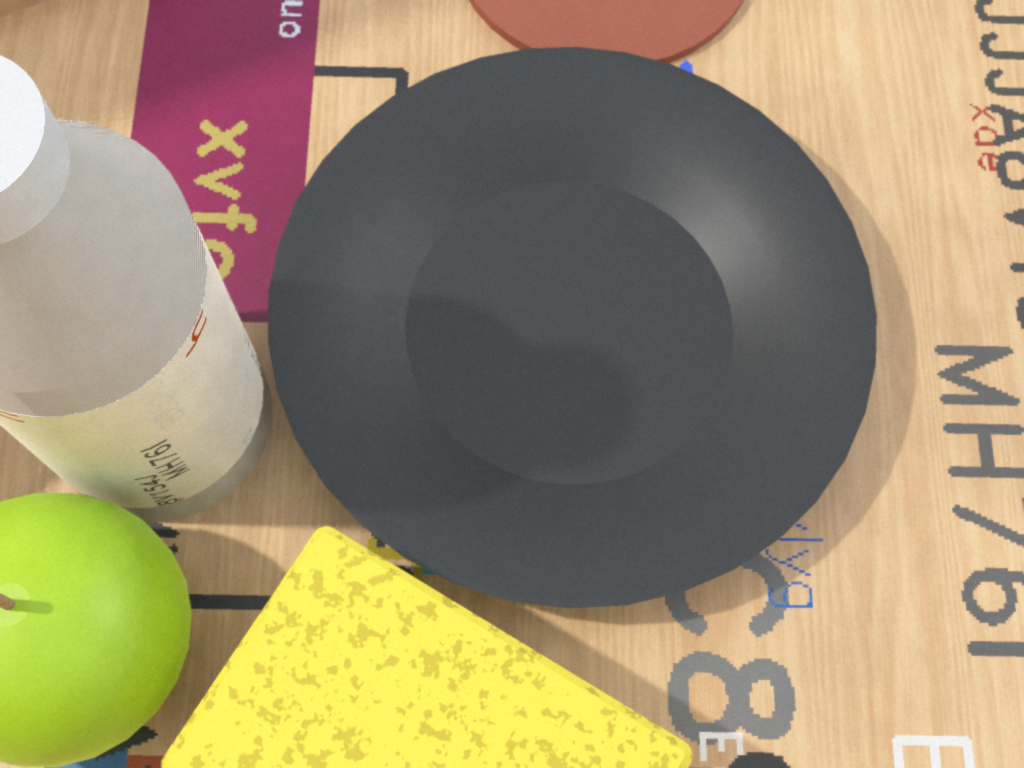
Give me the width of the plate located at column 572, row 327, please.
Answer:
about 0.157 metres
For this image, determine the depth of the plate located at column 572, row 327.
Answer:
about 0.339 metres
